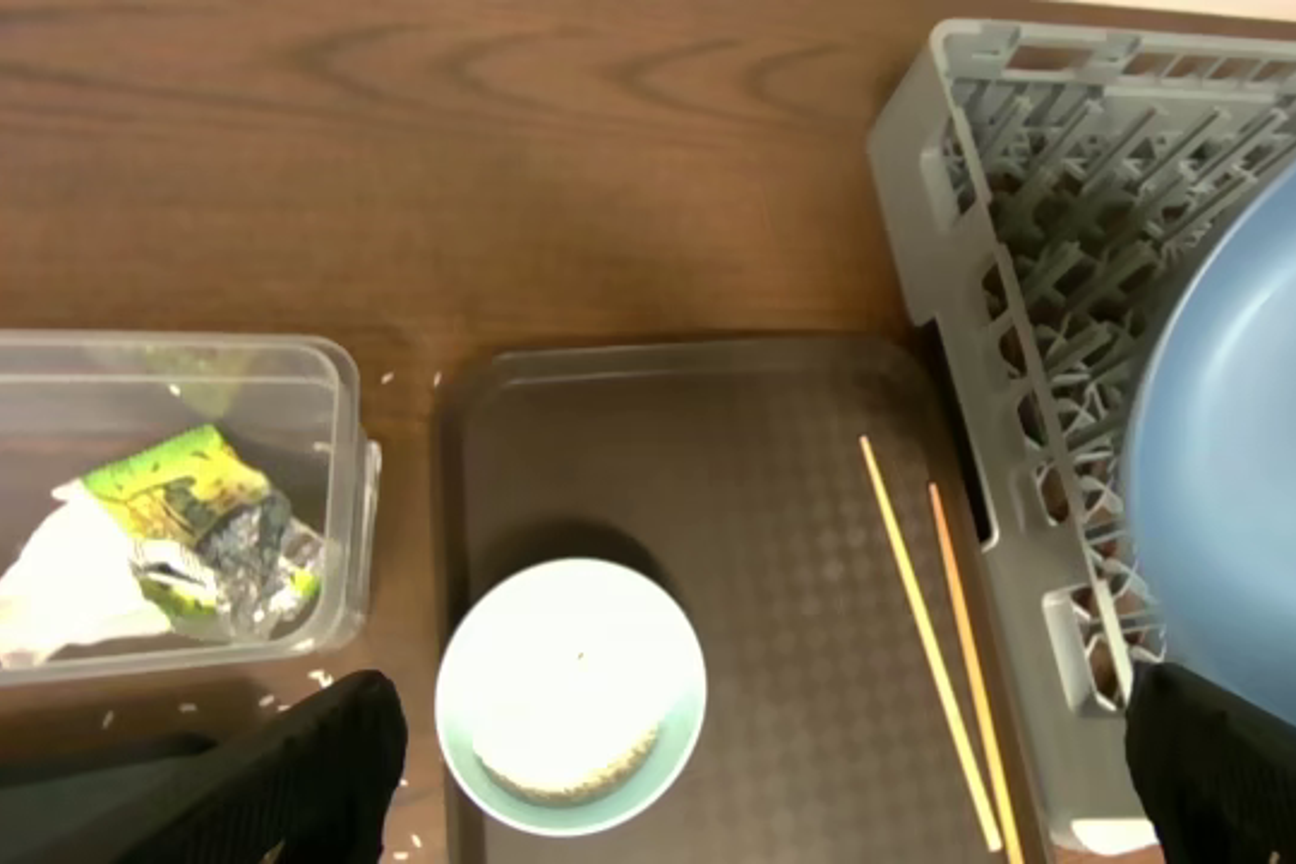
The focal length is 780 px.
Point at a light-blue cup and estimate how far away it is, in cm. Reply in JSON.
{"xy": [572, 586], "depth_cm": 37.7}
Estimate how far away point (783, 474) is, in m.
0.460
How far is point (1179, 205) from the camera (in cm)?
60.2
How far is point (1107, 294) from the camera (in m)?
0.544
